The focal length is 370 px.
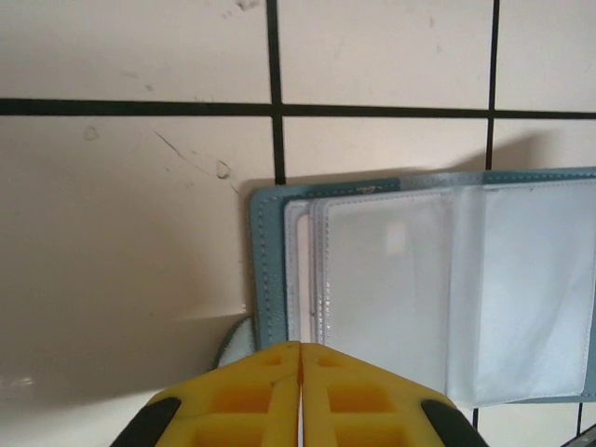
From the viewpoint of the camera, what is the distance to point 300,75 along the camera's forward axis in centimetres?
11.5

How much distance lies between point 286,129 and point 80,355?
0.286 ft

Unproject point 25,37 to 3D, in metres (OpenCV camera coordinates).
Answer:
(-0.062, -0.043, 0.084)

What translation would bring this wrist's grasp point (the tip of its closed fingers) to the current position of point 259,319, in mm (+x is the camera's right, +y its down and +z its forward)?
(-13, -4, 24)

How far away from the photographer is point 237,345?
117mm

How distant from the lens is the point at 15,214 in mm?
88

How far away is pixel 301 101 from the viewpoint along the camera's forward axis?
117mm

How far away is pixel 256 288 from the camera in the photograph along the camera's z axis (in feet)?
0.383

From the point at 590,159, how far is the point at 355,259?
0.525ft

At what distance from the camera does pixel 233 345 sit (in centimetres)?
11.6

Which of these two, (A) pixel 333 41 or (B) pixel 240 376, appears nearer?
(B) pixel 240 376

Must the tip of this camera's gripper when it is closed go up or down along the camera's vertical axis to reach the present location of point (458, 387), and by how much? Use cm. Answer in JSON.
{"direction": "down", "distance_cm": 3.5}

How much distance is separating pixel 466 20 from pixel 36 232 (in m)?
0.163

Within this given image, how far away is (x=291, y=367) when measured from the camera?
0.075 m

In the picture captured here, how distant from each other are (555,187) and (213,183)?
134 millimetres

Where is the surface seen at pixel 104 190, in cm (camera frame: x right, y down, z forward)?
(-5.0, -0.9, 9.6)

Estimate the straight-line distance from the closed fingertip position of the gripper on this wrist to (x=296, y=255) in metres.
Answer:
0.036

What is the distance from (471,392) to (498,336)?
0.087 ft

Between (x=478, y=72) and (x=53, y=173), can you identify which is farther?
(x=478, y=72)

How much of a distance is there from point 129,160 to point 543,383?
190 mm

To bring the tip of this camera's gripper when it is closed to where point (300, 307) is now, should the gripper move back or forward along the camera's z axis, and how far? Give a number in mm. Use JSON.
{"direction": "forward", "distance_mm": 28}

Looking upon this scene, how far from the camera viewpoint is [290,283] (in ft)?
0.393

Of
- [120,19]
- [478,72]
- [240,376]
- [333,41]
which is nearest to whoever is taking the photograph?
[240,376]

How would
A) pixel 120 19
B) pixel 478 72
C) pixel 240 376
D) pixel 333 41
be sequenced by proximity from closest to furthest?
pixel 240 376
pixel 120 19
pixel 333 41
pixel 478 72

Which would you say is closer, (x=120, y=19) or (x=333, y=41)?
(x=120, y=19)

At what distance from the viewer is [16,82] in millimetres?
84

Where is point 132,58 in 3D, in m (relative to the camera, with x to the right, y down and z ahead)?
(-0.042, -0.043, 0.094)
